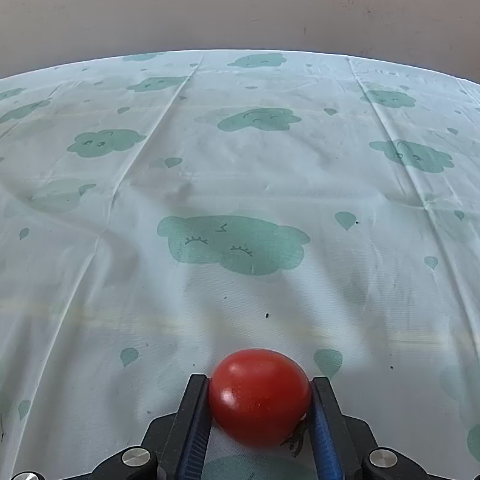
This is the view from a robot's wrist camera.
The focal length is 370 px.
1. Planning a pinch grasp: is the red tomato at pixel (x=260, y=398) narrower than the 7 cm finger gap?
yes
